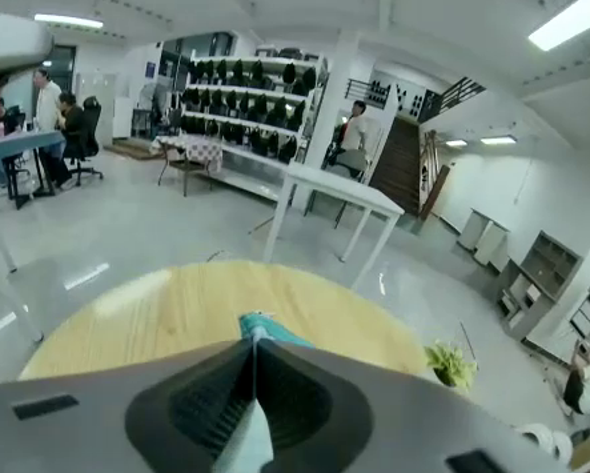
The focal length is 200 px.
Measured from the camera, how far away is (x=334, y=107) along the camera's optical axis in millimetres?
2583

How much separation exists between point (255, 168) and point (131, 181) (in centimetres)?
212.0

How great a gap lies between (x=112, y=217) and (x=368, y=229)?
3.495 metres

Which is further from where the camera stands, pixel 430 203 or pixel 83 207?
pixel 430 203

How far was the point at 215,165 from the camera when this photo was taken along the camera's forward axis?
265.0cm

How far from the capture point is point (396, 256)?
2.714m

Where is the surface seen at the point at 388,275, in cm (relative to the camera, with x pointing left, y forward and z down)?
(-106.7, 224.4, 42.9)

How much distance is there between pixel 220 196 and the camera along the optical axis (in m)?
2.691

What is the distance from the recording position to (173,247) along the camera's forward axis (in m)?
1.518

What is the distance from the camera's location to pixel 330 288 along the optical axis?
15.74 inches

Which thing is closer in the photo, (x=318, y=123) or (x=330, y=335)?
(x=330, y=335)

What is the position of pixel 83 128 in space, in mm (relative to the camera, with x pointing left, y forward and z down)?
(2640, 1534, -1455)

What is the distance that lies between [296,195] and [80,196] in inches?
118.45

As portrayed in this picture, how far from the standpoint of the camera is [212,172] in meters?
2.756

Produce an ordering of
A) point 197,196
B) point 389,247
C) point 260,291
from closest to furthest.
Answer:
point 260,291 → point 197,196 → point 389,247

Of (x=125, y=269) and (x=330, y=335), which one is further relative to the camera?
(x=125, y=269)

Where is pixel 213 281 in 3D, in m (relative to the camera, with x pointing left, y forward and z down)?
(0.139, 0.324, 0.080)

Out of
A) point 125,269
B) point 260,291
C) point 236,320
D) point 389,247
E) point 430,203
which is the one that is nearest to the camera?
point 236,320

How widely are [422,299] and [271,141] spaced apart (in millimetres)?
2591

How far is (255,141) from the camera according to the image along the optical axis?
254.8cm

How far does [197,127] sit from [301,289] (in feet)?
10.851

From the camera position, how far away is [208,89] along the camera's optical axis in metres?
2.404

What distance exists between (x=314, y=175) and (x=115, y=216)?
197.2cm
